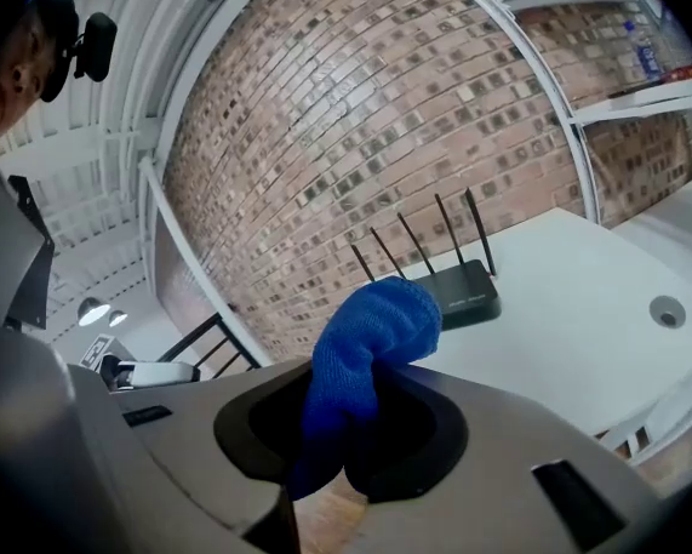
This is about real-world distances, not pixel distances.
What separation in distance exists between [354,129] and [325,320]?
0.971m

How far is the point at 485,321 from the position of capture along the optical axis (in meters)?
0.295

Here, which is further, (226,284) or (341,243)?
(226,284)

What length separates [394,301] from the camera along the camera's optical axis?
10.0 centimetres

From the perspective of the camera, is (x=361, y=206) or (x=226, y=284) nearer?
(x=361, y=206)

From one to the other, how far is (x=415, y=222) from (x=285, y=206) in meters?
0.586

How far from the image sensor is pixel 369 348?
0.089 meters

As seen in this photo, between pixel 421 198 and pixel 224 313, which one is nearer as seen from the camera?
pixel 421 198

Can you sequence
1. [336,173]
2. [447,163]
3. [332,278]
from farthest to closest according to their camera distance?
[332,278], [336,173], [447,163]

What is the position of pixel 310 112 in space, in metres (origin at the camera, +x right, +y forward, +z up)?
(-0.137, 0.549, 0.637)

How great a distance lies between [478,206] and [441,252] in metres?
0.208

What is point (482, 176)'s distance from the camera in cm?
45.6

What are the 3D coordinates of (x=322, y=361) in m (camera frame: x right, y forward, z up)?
(-0.011, 0.083, -0.040)

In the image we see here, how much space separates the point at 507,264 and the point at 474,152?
365 mm

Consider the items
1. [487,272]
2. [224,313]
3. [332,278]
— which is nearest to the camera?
[487,272]

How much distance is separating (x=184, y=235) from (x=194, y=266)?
51.3 cm

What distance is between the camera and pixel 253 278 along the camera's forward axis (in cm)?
118.9

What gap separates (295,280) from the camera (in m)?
1.023

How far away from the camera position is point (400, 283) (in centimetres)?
10.5

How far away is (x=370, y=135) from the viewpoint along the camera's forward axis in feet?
1.732

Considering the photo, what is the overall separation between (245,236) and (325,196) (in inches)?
24.80

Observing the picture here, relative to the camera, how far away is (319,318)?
1095 mm

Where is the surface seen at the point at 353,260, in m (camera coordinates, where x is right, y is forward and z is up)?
(0.032, 0.803, 0.075)
